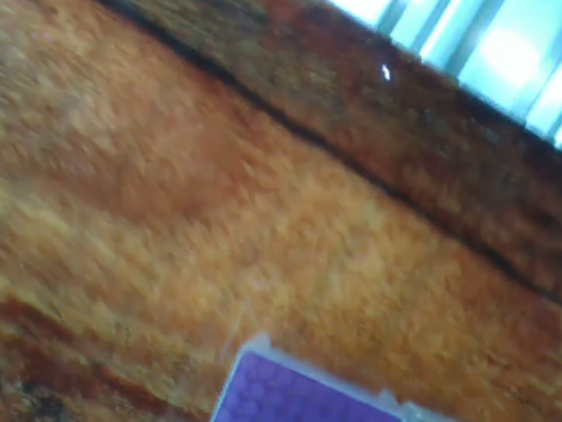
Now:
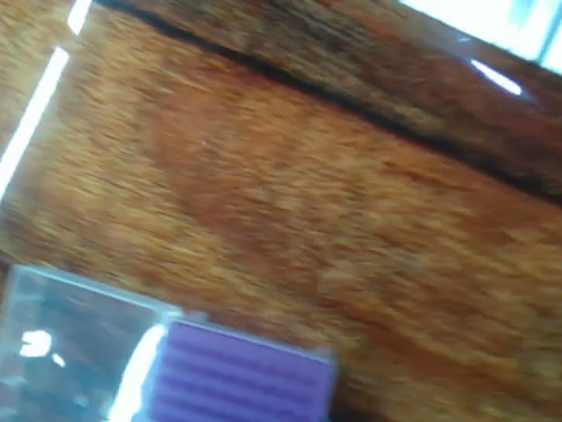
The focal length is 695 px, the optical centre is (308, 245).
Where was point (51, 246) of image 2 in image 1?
out of view
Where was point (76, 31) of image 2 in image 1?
out of view
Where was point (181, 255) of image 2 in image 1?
out of view
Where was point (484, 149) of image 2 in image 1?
out of view
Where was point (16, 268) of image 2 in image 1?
out of view
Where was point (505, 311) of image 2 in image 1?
out of view
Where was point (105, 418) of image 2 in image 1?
out of view
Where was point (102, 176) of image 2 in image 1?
out of view
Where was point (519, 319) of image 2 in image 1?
out of view
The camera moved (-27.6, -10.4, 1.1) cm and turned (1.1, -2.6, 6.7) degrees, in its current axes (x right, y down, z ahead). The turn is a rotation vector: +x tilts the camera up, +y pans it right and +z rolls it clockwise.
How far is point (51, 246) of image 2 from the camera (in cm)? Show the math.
In image 1: out of view, so can't triangulate
Depth ≈ 38.1 cm
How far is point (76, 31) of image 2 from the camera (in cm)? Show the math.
In image 1: out of view, so can't triangulate
Depth ≈ 37.8 cm
